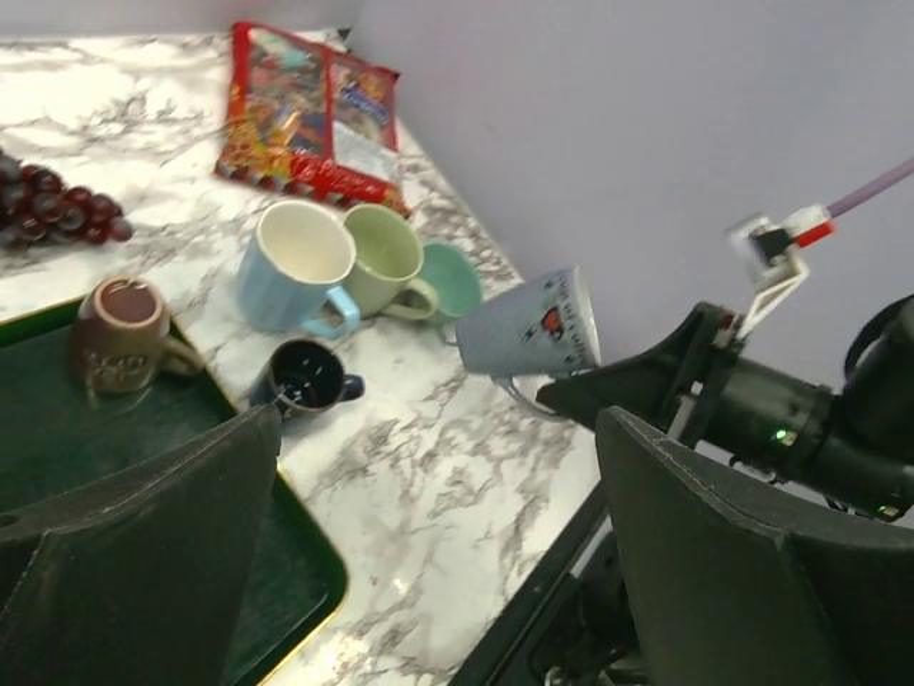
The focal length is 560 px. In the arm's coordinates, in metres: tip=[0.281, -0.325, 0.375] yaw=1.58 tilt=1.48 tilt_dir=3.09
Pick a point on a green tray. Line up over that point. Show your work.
Green tray: at (287, 573)
Spot straight below the gripper: (187, 606)
Offset right in the picture: about 0.067 m
Offset up in the picture: about 0.030 m
Picture right, in the arm's axes = (cos(yaw), sin(yaw)) = (cos(1.58), sin(1.58)) = (-0.009, 1.000)
Picture up, in the arm's axes = (-sin(yaw), cos(yaw)) = (-1.000, -0.009)
Move = offset right * picture right + offset up * picture up = 0.067 * (-0.009, 1.000) + 0.030 * (-1.000, -0.009) = (-0.031, 0.067) m
Goal = tip + move = (0.281, -0.325) + (-0.031, 0.067) = (0.250, -0.258) m
Length of the move = sqrt((-0.031)^2 + 0.067^2) = 0.074 m
Lined up before moving (within 0.02 m)? 0.074 >= 0.02, so no
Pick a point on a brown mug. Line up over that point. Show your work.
Brown mug: at (122, 333)
Spot straight below the gripper: (187, 606)
Offset right in the picture: about -0.096 m
Offset up in the picture: about 0.151 m
Picture right, in the arm's axes = (cos(yaw), sin(yaw)) = (cos(1.58), sin(1.58)) = (-0.009, 1.000)
Picture up, in the arm's axes = (-sin(yaw), cos(yaw)) = (-1.000, -0.009)
Move = offset right * picture right + offset up * picture up = -0.096 * (-0.009, 1.000) + 0.151 * (-1.000, -0.009) = (-0.150, -0.097) m
Goal = tip + move = (0.281, -0.325) + (-0.150, -0.097) = (0.131, -0.422) m
Length of the move = sqrt((-0.150)^2 + (-0.097)^2) = 0.179 m
Lined up before moving (within 0.02 m)? 0.179 >= 0.02, so no
